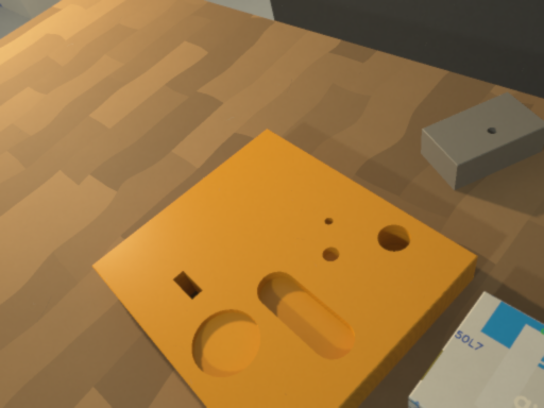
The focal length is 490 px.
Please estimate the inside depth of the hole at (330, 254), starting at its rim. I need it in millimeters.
6mm
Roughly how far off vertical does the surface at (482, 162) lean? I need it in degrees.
0 deg
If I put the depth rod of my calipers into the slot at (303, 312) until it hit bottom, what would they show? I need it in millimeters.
7mm
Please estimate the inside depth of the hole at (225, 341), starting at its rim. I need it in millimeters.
4mm
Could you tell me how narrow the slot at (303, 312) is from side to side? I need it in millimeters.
22mm
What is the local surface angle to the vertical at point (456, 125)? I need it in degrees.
90 deg
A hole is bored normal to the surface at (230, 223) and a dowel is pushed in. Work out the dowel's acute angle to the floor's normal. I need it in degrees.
0 deg
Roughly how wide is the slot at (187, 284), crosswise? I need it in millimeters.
8mm
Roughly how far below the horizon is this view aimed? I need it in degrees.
49 deg
